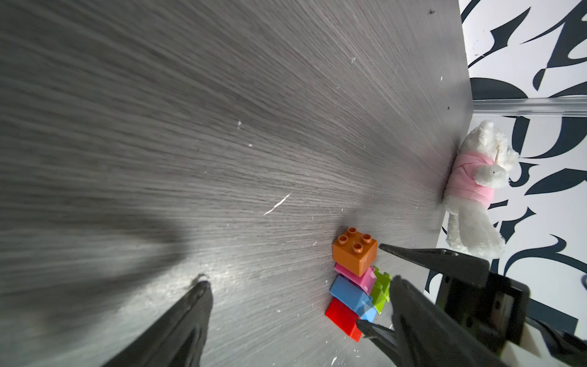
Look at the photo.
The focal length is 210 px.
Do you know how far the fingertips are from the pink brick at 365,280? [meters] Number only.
0.129

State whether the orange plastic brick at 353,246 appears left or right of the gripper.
right

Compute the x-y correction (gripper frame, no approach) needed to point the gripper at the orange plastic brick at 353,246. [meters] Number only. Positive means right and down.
[0.051, 0.048]

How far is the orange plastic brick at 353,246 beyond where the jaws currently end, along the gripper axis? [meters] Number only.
0.078

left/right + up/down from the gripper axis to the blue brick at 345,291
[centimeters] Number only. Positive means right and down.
[4.8, 10.0]

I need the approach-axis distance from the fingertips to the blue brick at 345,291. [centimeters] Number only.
7.4

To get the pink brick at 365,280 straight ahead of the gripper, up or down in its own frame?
down

